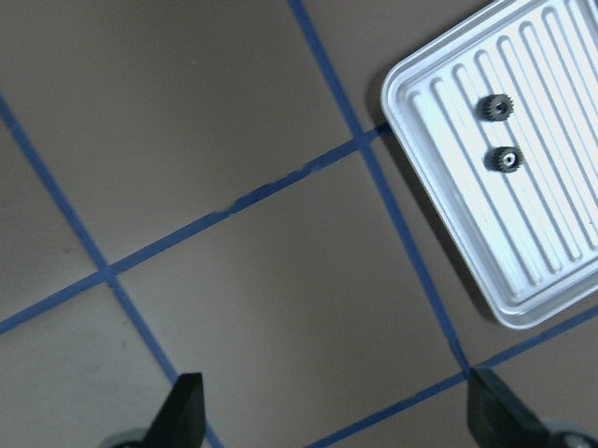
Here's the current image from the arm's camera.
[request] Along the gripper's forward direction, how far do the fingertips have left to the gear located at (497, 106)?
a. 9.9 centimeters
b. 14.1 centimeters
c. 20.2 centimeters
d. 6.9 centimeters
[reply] c
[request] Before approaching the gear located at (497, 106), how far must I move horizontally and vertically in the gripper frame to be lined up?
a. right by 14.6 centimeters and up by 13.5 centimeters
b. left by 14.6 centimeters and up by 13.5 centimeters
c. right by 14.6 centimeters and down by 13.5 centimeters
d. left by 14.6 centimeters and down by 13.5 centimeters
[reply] a
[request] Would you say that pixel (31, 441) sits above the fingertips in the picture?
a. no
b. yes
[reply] a
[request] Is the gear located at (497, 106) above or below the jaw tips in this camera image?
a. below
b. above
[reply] b
